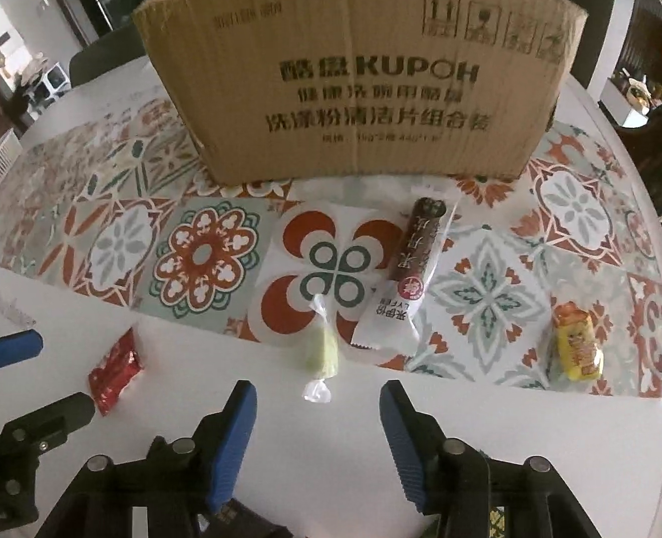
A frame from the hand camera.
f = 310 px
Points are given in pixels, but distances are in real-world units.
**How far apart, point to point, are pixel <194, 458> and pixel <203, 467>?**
That's roughly 0.4 centimeters.

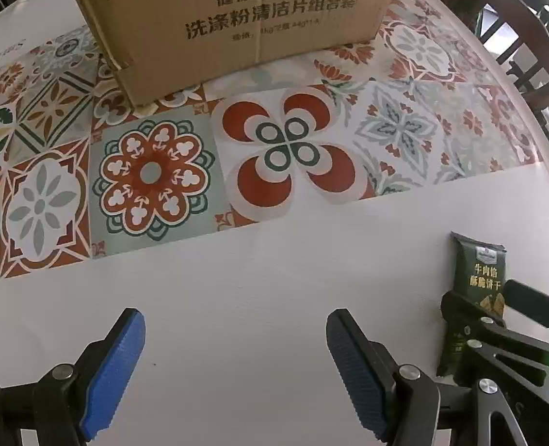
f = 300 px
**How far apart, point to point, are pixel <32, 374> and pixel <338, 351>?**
That's roughly 18.6 centimeters.

